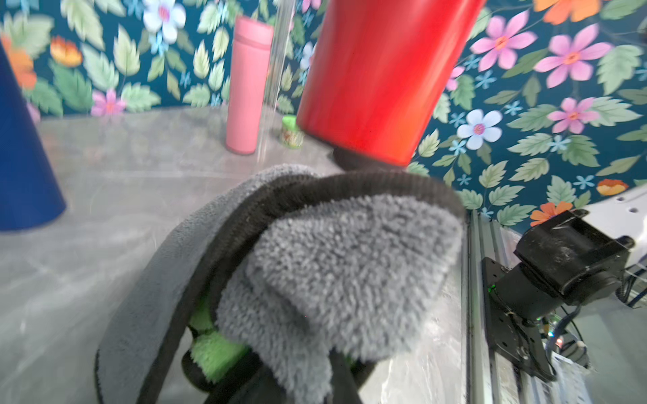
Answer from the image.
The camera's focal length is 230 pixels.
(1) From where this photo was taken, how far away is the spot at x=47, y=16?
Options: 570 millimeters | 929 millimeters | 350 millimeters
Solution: 350 millimeters
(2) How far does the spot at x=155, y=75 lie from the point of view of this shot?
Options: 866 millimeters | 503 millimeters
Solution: 503 millimeters
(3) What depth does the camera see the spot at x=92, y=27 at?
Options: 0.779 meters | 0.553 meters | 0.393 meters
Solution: 0.393 meters
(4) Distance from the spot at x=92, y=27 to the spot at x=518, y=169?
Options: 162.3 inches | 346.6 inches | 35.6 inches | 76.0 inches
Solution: 35.6 inches
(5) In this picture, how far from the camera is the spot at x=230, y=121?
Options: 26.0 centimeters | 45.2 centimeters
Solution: 45.2 centimeters
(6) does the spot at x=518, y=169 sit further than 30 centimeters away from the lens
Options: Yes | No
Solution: Yes
